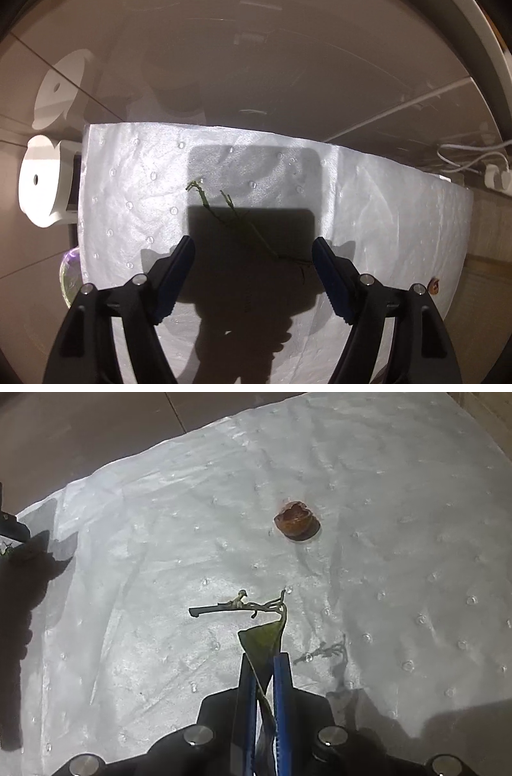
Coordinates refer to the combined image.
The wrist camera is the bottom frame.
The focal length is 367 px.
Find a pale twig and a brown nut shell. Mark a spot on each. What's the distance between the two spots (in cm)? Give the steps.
Pale twig: pixel (236, 606), depth ≈ 21.6 cm
Brown nut shell: pixel (295, 522), depth ≈ 22.7 cm
Difference across the image ≈ 6.3 cm
Depth difference = 22.7 - 21.6 = 1.1 cm
Straight-line distance = sqrt(difference across the image^2 + depth difference^2) = sqrt(6.3^2 + 1.1^2) = 6.4 cm
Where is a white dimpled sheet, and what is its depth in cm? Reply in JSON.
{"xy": [384, 516], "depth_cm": 23.0}
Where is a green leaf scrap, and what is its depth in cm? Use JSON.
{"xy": [262, 646], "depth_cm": 13.7}
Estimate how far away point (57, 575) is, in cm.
27.7
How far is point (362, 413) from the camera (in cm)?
28.5
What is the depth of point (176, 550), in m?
0.257
